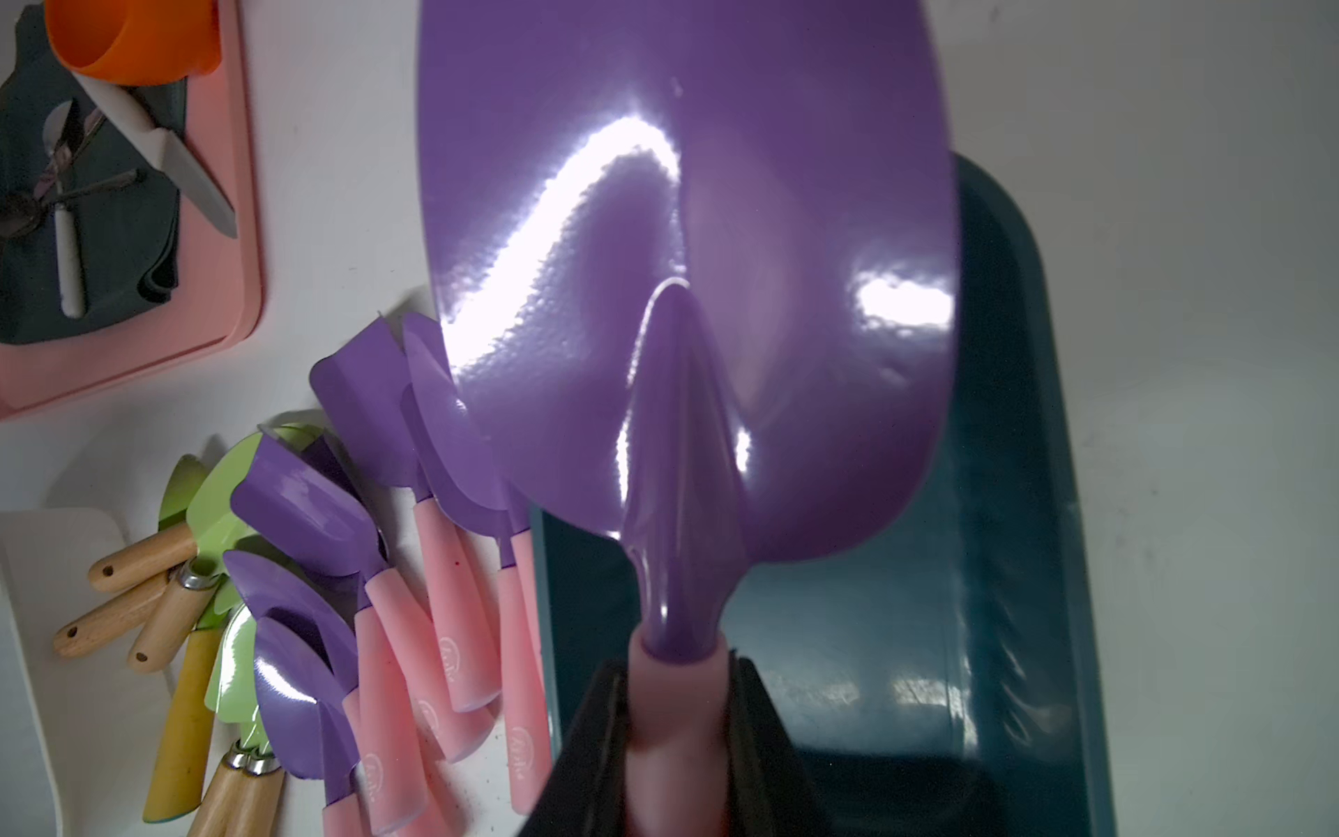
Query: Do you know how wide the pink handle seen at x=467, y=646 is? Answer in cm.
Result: 2.6
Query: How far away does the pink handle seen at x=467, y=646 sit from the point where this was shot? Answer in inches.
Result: 9.8
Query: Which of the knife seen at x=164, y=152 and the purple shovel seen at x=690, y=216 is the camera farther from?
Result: knife
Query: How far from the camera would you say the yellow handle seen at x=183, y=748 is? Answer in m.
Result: 0.301
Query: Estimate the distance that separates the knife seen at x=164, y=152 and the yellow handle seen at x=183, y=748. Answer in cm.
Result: 38.1
